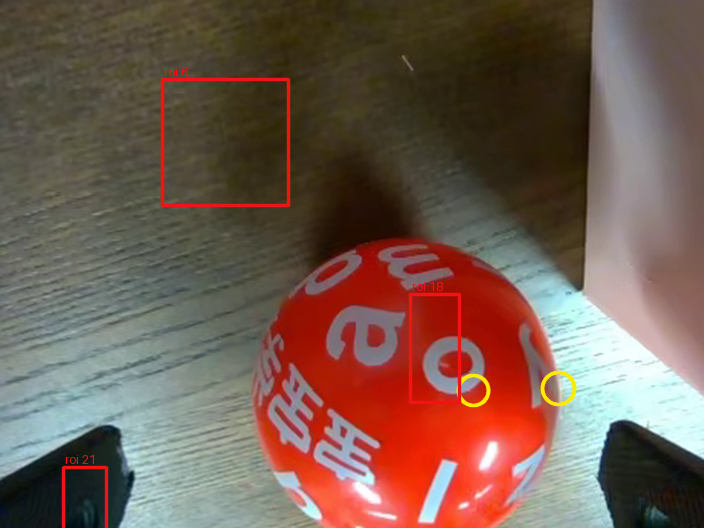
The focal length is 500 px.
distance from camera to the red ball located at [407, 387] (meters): 0.079
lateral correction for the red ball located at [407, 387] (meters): right: 0.007
